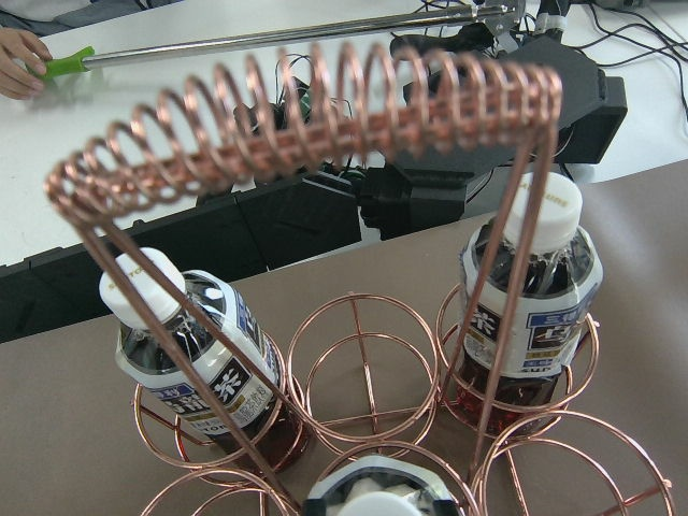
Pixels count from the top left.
Where along the depth axis is the point at (230, 389), counting from the camera? A rough figure will do. Use a full sentence.
Answer:
The point at (230, 389) lies at roughly 10 in from the camera.
What's farther from the viewpoint: the point at (62, 491) or the point at (71, 270)? Use a full sentence.
Answer:
Seen from the camera, of the point at (62, 491) and the point at (71, 270) the further one is the point at (71, 270).
I'd like the distance from the camera to the point at (651, 43). A rough figure will do. Use a full sentence.
Answer:
From where the picture was taken, the point at (651, 43) is about 28 in away.
Could you check which is nearer to the camera, the point at (653, 106) or the point at (74, 51)? Use a full sentence.
Answer:
Of the point at (653, 106) and the point at (74, 51), the one in front from the camera's view is the point at (653, 106).
Could you check if the point at (86, 60) is closer to the camera than 40 in? Return a boolean.
Answer:
true
